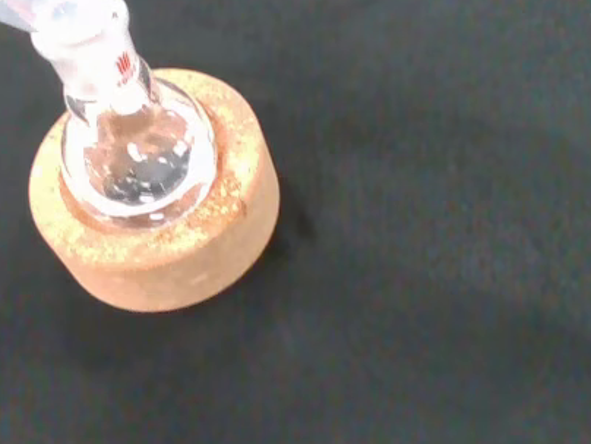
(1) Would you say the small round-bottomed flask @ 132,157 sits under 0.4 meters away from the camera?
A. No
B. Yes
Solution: B
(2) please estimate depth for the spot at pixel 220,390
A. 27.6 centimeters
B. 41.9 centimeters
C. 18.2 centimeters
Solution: A
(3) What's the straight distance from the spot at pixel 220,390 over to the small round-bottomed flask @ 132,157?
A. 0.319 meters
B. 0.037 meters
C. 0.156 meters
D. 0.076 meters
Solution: D
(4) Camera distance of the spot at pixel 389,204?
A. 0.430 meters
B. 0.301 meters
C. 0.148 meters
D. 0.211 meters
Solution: B
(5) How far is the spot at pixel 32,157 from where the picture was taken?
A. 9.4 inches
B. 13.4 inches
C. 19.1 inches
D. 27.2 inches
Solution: B
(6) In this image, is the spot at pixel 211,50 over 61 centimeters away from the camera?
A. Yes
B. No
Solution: B
